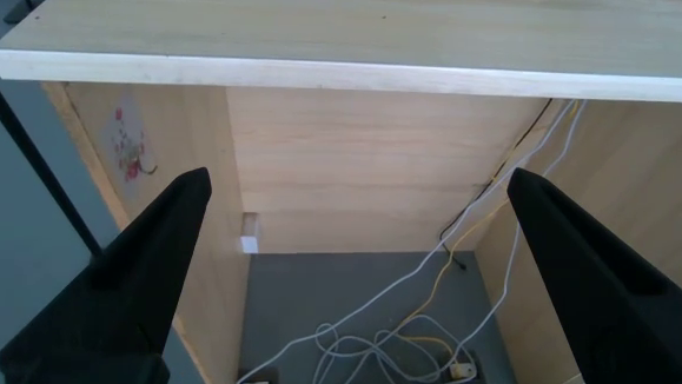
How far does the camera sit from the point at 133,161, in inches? 13.8
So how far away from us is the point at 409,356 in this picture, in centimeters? 109.4
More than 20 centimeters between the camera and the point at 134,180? Yes
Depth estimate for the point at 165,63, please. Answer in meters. 0.209
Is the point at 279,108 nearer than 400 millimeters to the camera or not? No
